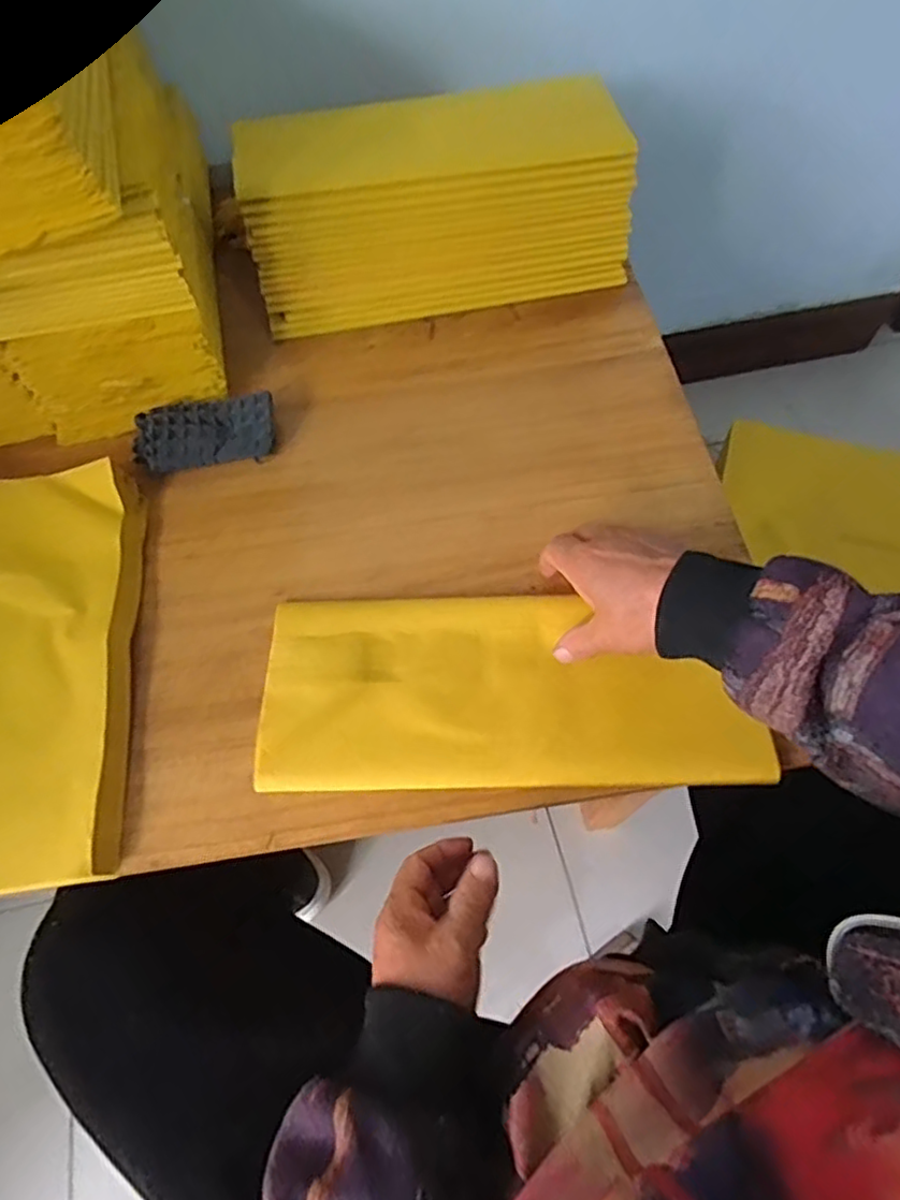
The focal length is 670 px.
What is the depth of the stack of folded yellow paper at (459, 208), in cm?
58.1
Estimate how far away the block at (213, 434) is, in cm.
53.2
